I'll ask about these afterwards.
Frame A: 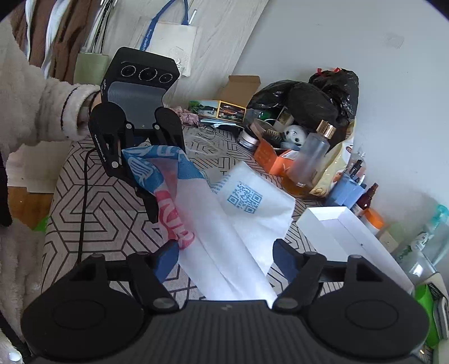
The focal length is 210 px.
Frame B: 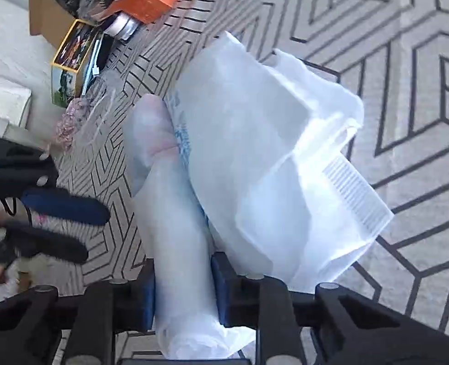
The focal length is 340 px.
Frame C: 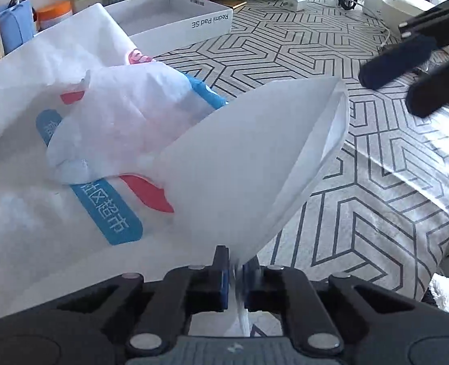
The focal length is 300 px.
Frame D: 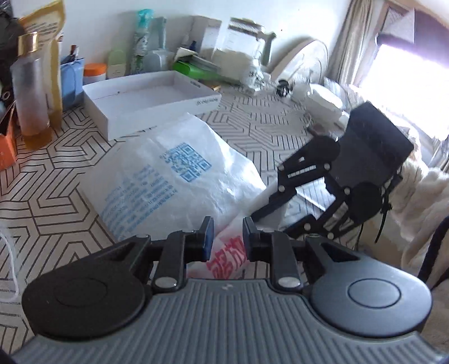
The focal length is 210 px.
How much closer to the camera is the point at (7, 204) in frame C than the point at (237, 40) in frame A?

68.9 cm

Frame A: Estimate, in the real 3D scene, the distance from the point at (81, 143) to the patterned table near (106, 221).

20.1 cm

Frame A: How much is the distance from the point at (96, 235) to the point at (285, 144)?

45.1 cm

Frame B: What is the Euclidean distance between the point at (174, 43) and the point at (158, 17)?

13.7 cm

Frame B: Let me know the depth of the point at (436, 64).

12.0 cm

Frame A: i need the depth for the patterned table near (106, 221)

21.9 cm

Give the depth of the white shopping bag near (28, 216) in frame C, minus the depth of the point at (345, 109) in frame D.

-162.9 cm

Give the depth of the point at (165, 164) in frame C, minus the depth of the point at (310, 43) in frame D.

-107.4 cm

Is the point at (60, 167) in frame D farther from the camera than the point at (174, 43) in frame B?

no

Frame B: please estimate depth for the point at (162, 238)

14.5 cm

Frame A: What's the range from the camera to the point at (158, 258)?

9.7 cm

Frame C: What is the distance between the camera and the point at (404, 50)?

14.2 cm

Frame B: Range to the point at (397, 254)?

11.2 cm

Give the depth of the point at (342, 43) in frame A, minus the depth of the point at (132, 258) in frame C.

34.0 cm

